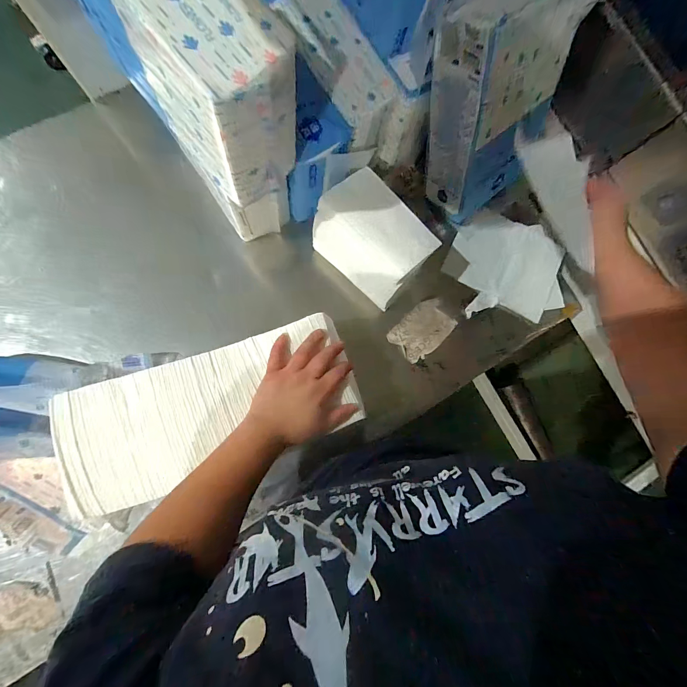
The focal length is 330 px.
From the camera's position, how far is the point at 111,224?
25.52 inches

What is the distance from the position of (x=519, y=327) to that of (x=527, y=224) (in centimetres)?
18.3

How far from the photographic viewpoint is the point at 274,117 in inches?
11.73

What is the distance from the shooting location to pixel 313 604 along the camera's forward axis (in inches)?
6.30

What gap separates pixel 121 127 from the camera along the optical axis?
0.61 metres

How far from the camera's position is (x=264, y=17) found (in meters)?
0.26

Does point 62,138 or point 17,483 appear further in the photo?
point 62,138

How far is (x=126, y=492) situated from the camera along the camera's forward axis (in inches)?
15.58

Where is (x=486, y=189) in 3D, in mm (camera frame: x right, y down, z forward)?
(231, -249, 538)

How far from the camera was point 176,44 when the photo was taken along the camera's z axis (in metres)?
0.24

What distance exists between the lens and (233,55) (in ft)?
0.82

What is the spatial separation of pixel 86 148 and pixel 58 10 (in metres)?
0.18

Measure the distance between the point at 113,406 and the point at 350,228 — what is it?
1.218ft

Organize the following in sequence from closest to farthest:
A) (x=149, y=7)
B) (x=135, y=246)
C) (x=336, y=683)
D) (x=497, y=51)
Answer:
(x=336, y=683) < (x=149, y=7) < (x=497, y=51) < (x=135, y=246)

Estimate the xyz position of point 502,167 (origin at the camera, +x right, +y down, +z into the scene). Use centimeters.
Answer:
(25.0, -27.6, 52.1)

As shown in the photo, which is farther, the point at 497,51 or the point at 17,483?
the point at 17,483

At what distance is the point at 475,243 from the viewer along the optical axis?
1.897 feet

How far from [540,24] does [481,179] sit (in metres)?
0.17

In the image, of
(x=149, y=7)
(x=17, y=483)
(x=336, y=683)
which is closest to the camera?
(x=336, y=683)

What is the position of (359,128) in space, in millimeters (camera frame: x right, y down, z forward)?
(21, -283, 437)

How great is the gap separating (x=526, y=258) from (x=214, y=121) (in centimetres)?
52.1

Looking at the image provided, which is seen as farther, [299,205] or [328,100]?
[299,205]

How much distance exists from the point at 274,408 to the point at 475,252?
0.43 meters
